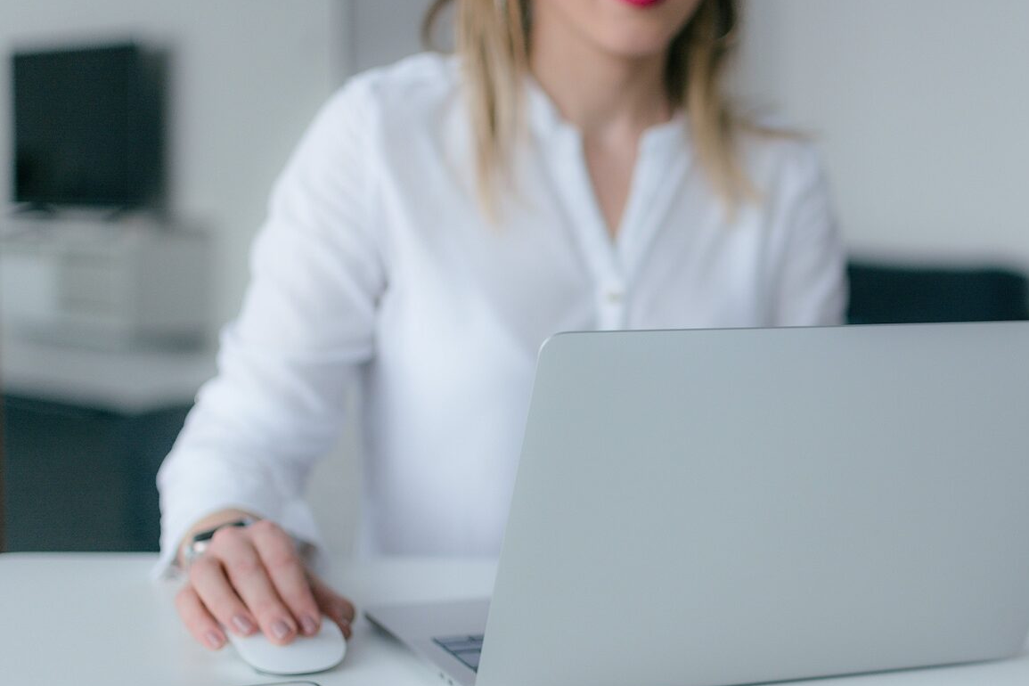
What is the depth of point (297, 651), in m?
0.841
